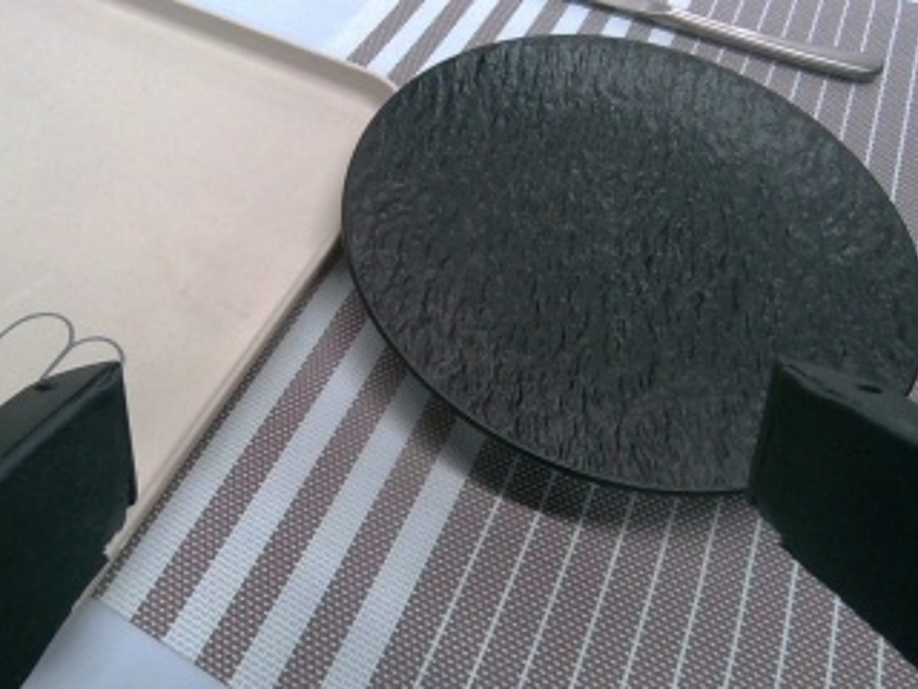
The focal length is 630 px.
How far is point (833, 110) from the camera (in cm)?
29.6
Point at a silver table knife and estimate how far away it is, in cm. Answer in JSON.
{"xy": [844, 64], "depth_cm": 30.6}
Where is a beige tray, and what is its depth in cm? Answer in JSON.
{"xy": [61, 165], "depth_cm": 26.3}
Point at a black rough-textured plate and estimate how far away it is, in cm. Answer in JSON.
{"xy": [623, 236], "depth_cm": 24.1}
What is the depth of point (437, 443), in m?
0.207
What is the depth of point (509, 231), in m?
0.237
